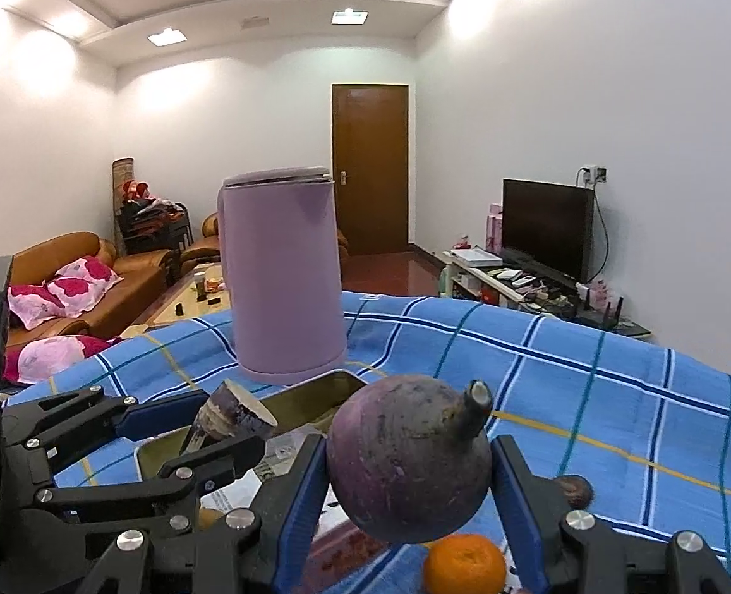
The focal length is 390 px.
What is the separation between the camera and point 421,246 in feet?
13.961

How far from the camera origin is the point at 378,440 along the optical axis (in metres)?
0.093

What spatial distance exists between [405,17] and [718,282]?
3884mm

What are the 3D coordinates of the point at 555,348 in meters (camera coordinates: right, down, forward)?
(0.194, 0.050, 0.361)

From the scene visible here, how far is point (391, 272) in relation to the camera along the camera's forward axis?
3731mm

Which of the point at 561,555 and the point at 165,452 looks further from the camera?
the point at 165,452

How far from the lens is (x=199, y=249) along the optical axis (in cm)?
328.8

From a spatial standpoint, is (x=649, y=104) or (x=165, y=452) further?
(x=649, y=104)

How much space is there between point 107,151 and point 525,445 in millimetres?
4932

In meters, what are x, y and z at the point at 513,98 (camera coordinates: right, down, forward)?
(0.920, -1.331, 2.174)

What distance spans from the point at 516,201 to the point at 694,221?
111.0 centimetres

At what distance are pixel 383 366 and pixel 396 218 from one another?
419.5 cm

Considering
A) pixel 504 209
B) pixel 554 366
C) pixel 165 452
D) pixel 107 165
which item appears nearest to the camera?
pixel 165 452

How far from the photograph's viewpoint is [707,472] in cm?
20.9

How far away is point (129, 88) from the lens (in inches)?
138.05

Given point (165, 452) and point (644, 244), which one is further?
point (644, 244)

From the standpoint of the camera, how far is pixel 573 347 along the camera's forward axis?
35.3 centimetres

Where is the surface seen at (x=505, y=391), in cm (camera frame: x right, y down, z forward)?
(13.2, 8.9, 34.4)

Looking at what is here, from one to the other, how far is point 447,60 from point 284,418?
375.0 centimetres

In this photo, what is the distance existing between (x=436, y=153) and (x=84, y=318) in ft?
10.815

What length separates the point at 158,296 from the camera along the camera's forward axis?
2894 millimetres

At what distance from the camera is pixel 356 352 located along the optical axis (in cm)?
48.0

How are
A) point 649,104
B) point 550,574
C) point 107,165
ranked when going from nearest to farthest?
1. point 550,574
2. point 649,104
3. point 107,165
